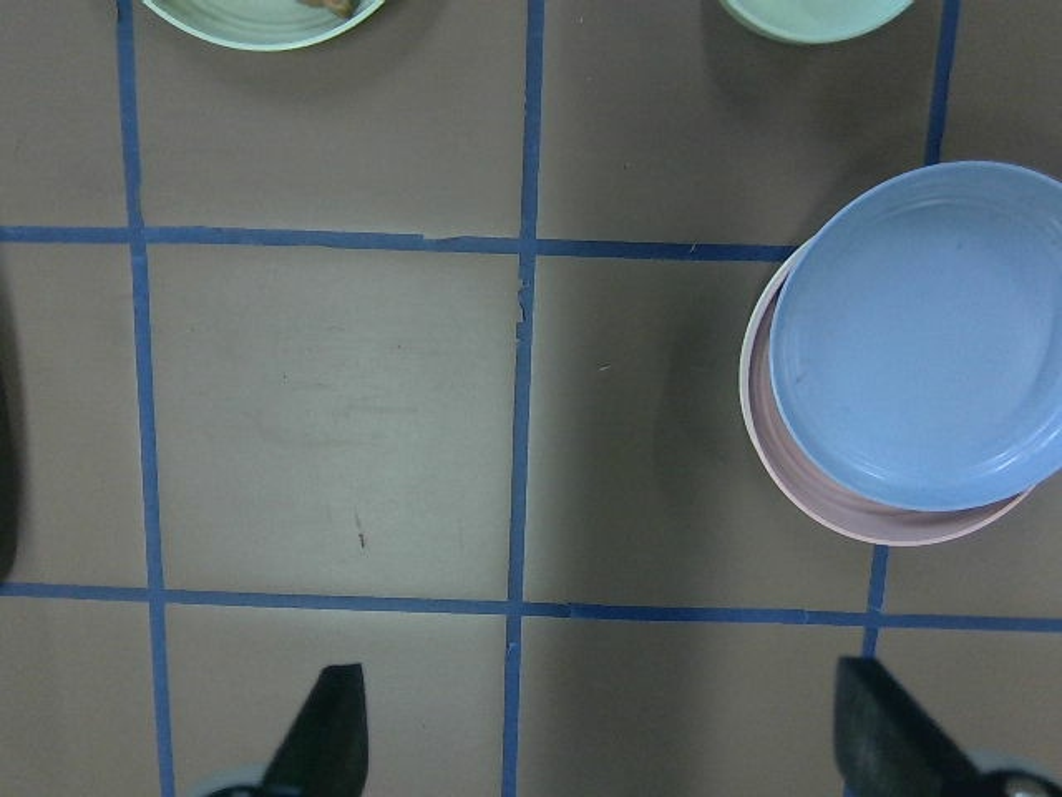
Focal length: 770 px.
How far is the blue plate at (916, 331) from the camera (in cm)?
45.3
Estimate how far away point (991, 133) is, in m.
0.463
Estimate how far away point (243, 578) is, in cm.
52.2
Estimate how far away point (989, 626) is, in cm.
52.3
